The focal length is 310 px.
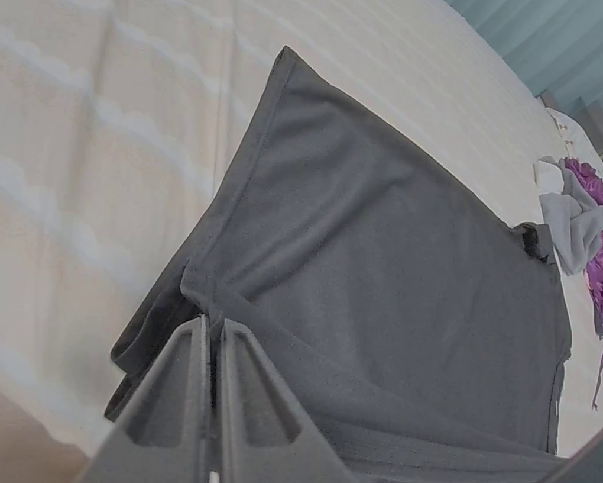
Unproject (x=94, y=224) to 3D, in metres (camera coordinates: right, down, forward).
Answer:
(-0.107, -0.005, 0.137)

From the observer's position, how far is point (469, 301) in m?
0.307

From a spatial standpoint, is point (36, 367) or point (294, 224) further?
point (294, 224)

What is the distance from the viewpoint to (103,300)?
5.20 inches

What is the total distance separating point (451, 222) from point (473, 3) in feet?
4.940

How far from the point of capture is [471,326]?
0.299 meters

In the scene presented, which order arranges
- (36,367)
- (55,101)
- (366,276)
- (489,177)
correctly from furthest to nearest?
(489,177), (366,276), (55,101), (36,367)

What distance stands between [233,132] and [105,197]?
0.104 metres

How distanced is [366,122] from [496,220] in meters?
0.247

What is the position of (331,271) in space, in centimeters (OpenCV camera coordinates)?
(2.1, 2.1, 21.7)

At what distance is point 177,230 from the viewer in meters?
0.165

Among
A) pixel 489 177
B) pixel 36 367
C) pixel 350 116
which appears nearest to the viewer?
pixel 36 367

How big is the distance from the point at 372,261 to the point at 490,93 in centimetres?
68.9

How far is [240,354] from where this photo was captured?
0.254 feet

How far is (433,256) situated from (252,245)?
18.4cm

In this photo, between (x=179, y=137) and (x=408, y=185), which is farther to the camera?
(x=408, y=185)

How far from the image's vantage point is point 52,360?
4.47 inches

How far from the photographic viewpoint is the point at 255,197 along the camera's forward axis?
197 mm

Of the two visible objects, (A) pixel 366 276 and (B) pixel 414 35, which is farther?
(B) pixel 414 35

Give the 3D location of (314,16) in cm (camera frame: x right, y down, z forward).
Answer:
(3.3, -28.3, 33.5)

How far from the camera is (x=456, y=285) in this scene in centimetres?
30.0

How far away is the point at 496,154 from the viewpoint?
0.507 metres

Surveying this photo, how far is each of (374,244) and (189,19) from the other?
0.253 metres
